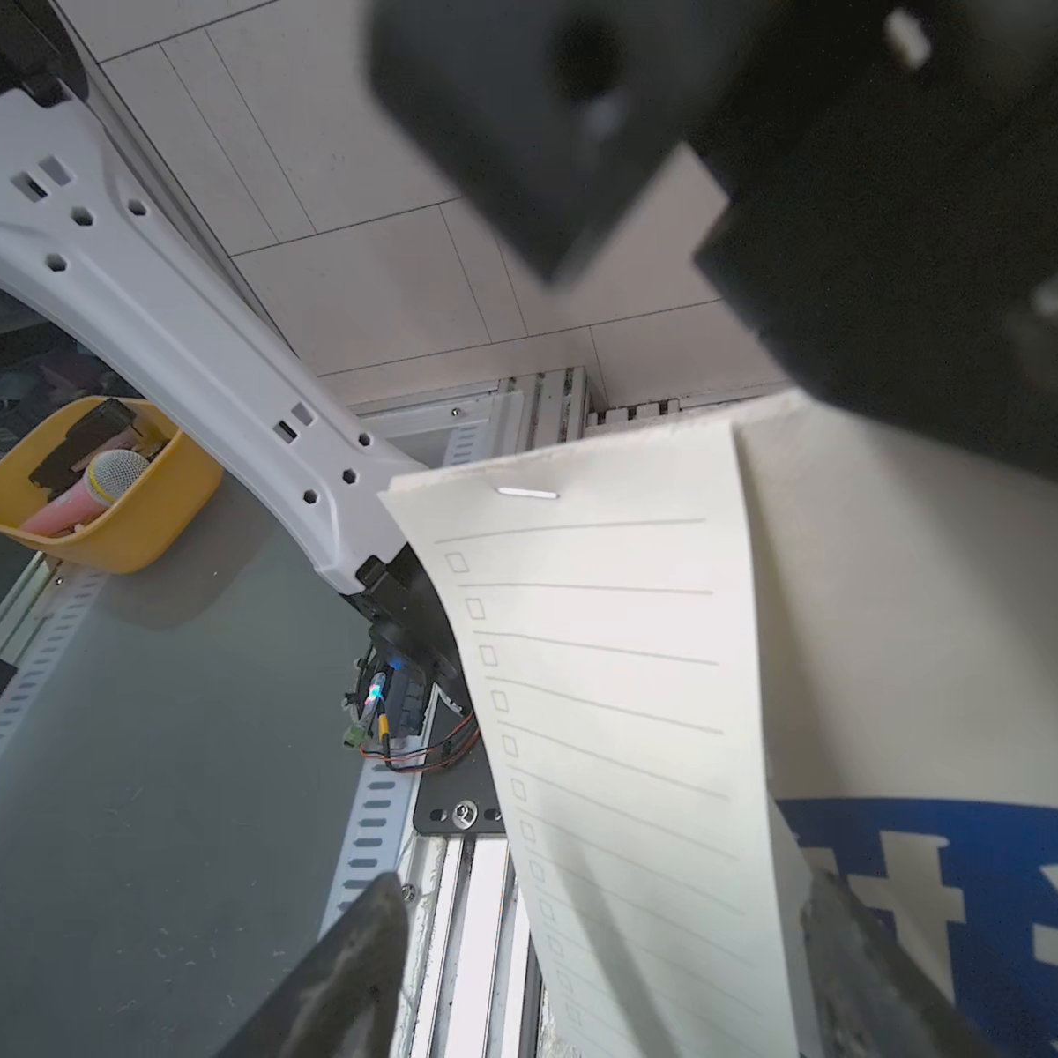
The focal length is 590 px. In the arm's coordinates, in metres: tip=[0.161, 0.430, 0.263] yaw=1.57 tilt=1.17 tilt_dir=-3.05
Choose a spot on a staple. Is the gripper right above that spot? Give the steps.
Staple: pixel (528, 492)
Where the gripper would land: (708, 1027)
Error right in the picture ~ -0.008 m
Error up in the picture ~ 0.056 m
Picture right, in the arm's axes = (cos(yaw), sin(yaw)) = (cos(1.57), sin(1.57)) = (0.001, 1.000)
Picture up, in the arm's axes = (-sin(yaw), cos(yaw)) = (-1.000, 0.001)
Move = error right * picture right + error up * picture up = -0.008 * (0.001, 1.000) + 0.056 * (-1.000, 0.001) = (-0.056, -0.008) m
Target = tip + move = (0.161, 0.430) + (-0.056, -0.008) = (0.105, 0.422) m
Length of the move = sqrt((-0.056)**2 + (-0.008)**2) = 0.057 m
Lined up (within 0.02 m)? 0.057 >= 0.02, so no
